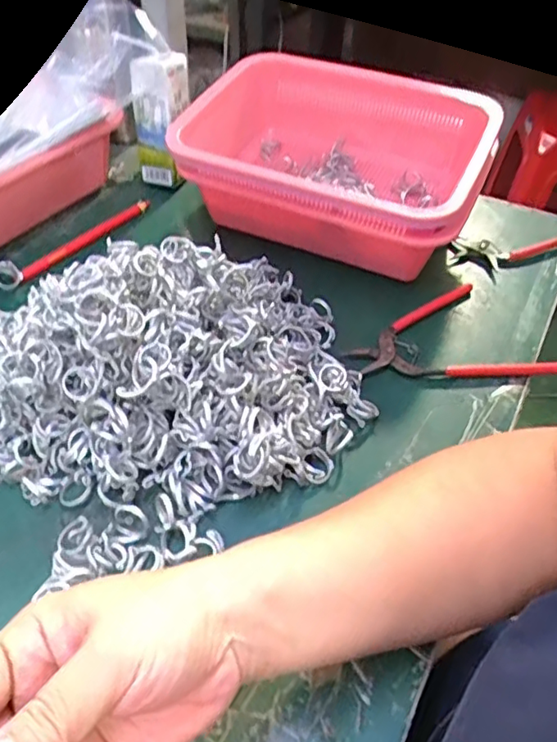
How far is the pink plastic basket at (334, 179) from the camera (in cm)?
57.0
